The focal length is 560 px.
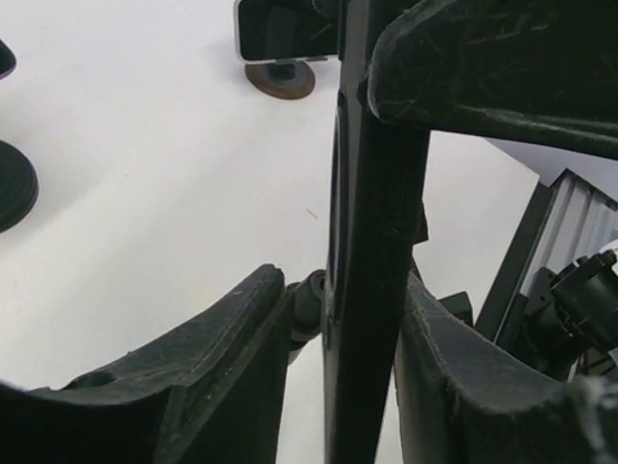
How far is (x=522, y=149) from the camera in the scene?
775 millimetres

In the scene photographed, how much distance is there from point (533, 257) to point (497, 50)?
64.6cm

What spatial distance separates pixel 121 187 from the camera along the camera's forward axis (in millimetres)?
563

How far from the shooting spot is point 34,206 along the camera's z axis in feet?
1.723

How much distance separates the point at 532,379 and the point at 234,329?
0.166ft

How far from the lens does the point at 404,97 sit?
0.259ft

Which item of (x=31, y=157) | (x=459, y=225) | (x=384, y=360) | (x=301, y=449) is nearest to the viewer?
(x=384, y=360)

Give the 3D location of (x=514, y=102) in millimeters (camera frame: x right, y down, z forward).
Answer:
(30, -19, 79)

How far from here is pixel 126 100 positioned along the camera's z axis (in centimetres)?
63.1

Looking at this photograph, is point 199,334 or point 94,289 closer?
point 199,334

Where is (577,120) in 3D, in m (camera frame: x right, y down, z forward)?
(0.041, -0.017, 0.081)

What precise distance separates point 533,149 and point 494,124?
29.84 inches

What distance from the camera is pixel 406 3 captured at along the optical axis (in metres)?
0.080

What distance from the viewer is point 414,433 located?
10.0 cm

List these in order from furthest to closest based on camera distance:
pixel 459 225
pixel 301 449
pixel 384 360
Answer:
1. pixel 459 225
2. pixel 301 449
3. pixel 384 360

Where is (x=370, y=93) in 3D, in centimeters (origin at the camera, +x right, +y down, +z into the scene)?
(0.9, -2.1, 8.1)

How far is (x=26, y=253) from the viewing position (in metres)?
0.497

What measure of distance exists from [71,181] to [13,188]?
0.167ft

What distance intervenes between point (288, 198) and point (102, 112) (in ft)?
0.717

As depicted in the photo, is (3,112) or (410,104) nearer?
(410,104)

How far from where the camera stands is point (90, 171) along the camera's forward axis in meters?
0.563

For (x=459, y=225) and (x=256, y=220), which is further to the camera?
(x=459, y=225)

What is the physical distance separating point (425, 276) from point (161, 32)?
0.450 m
